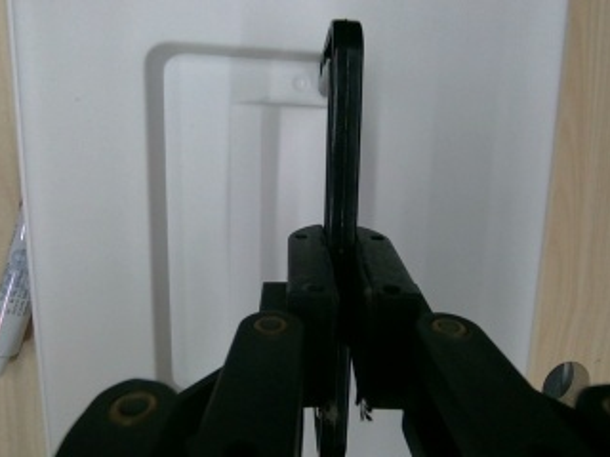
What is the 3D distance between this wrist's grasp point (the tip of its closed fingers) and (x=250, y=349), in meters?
0.05

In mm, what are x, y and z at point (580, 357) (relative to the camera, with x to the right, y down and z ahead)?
(249, 117, 381)

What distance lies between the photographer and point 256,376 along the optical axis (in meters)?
0.06

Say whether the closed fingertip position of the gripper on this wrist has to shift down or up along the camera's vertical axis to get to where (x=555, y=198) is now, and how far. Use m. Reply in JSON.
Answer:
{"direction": "up", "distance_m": 0.031}

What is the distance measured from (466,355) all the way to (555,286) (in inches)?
13.92

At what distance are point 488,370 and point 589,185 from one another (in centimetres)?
36.5

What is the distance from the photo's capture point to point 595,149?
0.35m

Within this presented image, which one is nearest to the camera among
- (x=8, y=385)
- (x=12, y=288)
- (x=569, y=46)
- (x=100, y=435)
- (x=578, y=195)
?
(x=100, y=435)

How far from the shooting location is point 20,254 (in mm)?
261

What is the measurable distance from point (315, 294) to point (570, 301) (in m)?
0.37

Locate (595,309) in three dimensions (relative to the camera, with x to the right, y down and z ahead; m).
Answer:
(0.260, 0.072, 0.376)

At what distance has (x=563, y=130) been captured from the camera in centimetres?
34.1

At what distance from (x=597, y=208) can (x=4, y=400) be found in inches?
19.20

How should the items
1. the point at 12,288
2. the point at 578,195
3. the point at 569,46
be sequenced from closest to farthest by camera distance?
the point at 12,288 → the point at 569,46 → the point at 578,195

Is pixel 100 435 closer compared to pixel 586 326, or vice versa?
pixel 100 435

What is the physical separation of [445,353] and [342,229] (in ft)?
0.13

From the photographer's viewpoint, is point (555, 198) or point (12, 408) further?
point (555, 198)

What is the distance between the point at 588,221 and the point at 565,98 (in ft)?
0.35

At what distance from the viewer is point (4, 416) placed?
0.28 meters

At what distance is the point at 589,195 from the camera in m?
0.36

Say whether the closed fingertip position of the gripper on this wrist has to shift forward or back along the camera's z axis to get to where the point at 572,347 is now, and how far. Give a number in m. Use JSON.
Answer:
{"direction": "forward", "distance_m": 0.264}

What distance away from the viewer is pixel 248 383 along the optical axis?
59mm

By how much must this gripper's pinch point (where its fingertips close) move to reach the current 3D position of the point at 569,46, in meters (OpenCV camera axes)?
(0.201, -0.149, 0.216)

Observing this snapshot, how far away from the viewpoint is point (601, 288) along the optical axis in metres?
0.37

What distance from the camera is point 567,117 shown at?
0.34 metres

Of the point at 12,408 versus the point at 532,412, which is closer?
the point at 532,412

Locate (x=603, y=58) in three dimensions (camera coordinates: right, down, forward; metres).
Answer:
(0.239, -0.137, 0.337)
